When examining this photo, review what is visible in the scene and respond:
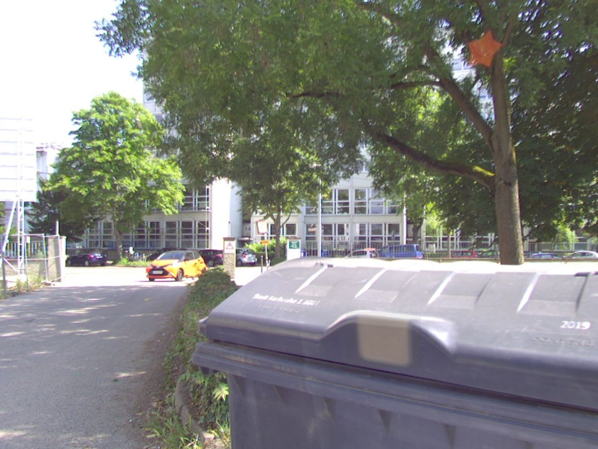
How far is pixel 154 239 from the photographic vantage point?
50.0 m

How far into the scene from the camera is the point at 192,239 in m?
50.0

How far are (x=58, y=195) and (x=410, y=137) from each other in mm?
38423

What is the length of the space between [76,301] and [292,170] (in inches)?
329

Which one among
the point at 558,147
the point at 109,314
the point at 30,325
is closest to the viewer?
the point at 30,325

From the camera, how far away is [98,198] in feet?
124

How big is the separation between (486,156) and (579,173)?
283 centimetres

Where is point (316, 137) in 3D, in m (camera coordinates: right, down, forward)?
(0.41, -1.96, 11.74)

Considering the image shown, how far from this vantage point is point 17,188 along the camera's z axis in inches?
819

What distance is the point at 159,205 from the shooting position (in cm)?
4343

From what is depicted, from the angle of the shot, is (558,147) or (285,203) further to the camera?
(285,203)

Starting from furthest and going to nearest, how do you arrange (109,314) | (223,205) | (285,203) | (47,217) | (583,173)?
(223,205) > (47,217) > (285,203) > (583,173) > (109,314)

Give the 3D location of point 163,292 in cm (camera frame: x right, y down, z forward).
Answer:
(-483, 234, 1751)

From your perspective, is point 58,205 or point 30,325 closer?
point 30,325

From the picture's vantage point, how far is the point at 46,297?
1602 cm

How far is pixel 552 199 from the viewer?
1569 cm

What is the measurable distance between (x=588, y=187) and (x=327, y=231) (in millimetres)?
46830

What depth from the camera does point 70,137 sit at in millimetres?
39191

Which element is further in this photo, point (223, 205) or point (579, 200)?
point (223, 205)

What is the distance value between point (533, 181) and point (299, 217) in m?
41.3

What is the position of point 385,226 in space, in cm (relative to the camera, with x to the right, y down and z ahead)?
(920, 20, 5360)

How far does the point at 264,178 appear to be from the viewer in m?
15.5

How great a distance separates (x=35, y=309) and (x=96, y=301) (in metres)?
2.03
